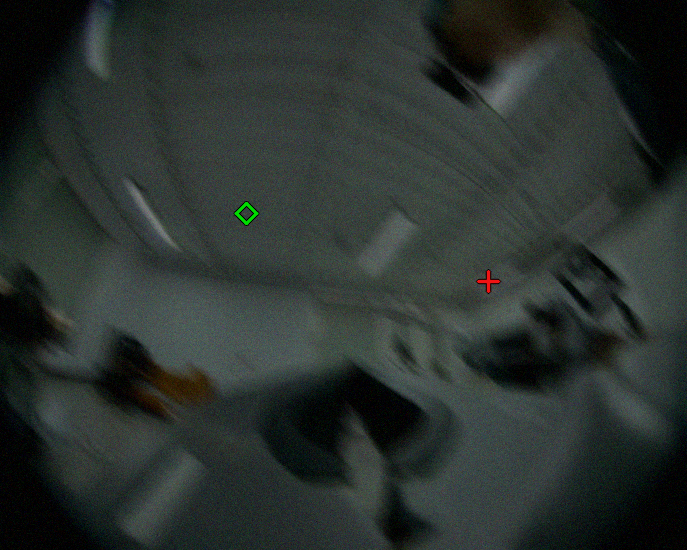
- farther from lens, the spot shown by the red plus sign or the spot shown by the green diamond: the spot shown by the red plus sign
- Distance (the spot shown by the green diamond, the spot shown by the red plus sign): 4.5 meters
